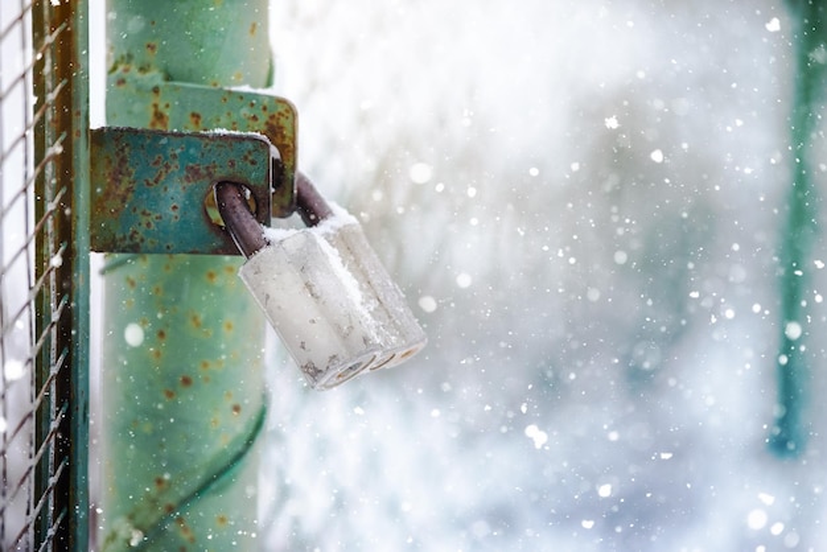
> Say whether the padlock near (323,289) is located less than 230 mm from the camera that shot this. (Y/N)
N
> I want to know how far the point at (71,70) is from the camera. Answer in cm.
35.8 cm
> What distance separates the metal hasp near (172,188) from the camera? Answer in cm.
39.1 cm
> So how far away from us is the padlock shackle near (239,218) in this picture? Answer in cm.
39.3 cm
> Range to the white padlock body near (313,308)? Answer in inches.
15.2 in
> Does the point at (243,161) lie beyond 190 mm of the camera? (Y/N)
Y
